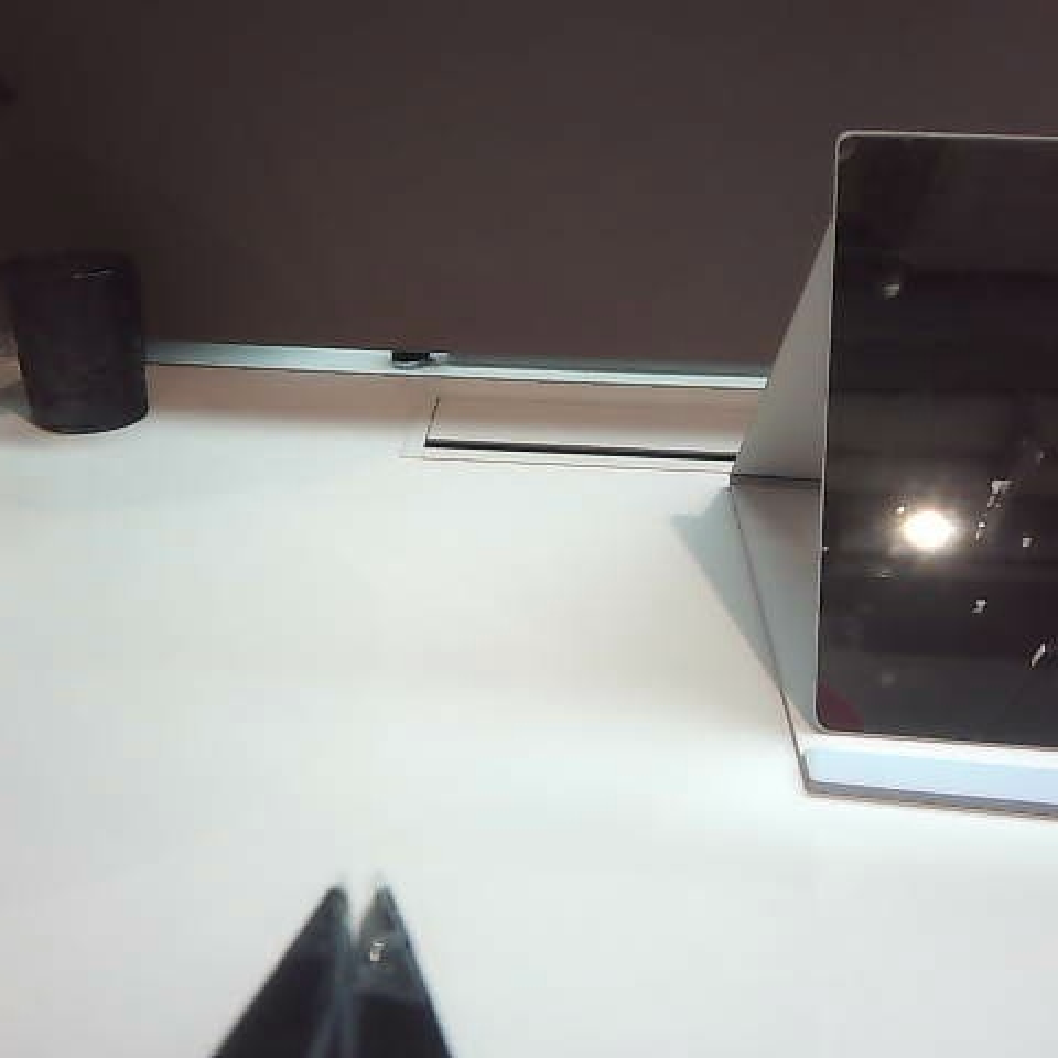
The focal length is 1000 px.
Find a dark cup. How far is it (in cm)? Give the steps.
Location: (76, 303)
Edges: (67, 254), (84, 430)
Size in pixels = √((84 − 67)² + (430 − 254)²) = 177 px
Real size ≈ 10.8 cm
Distance = focal length × real size ÷ size in pixels = 1000 × 10.8 ÷ 177 = 61.0 cm
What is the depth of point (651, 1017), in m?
0.271
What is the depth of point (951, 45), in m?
0.605
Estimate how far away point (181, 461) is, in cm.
60.3
